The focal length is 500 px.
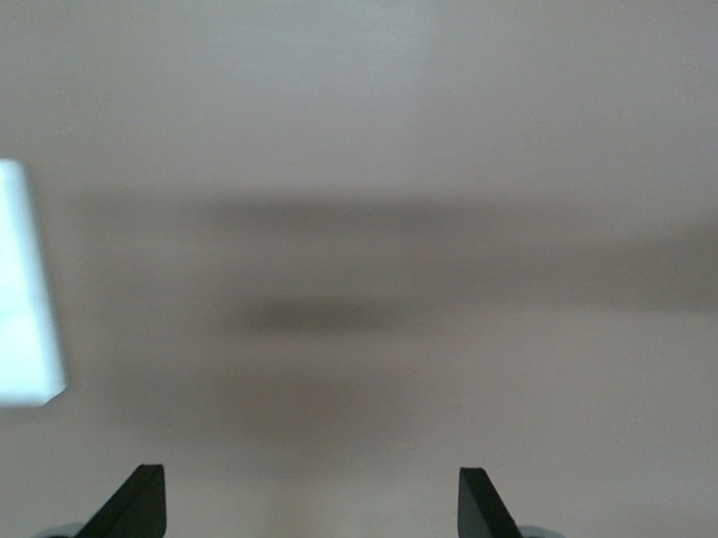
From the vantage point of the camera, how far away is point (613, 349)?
526mm

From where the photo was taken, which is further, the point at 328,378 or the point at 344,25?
the point at 328,378

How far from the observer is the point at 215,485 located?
543mm

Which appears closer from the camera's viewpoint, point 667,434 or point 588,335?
point 588,335

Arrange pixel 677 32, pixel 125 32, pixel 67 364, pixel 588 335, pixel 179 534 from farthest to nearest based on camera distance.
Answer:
1. pixel 179 534
2. pixel 588 335
3. pixel 67 364
4. pixel 677 32
5. pixel 125 32

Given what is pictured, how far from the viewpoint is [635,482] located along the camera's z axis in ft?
1.92

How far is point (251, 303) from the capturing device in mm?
478

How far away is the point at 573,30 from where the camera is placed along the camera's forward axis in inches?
16.72

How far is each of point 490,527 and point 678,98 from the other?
469 millimetres

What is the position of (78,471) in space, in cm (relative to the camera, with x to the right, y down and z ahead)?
(-30.7, 22.2, 52.4)

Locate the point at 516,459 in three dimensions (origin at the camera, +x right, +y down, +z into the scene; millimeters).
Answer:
(180, 217, 563)

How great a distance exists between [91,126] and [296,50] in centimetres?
18.4

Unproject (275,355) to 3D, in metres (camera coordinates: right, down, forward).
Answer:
(-0.084, 0.087, 0.497)

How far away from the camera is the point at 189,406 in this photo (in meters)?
0.51

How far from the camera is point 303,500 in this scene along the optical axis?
55.9 centimetres

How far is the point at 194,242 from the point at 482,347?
0.30m

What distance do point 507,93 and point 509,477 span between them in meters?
0.42

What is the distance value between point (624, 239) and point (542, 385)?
0.563ft

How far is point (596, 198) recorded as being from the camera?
0.47 meters

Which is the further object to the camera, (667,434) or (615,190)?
(667,434)

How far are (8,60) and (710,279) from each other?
26.45 inches

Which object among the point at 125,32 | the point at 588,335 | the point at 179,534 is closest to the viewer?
the point at 125,32

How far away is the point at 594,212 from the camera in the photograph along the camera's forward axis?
47.7 centimetres
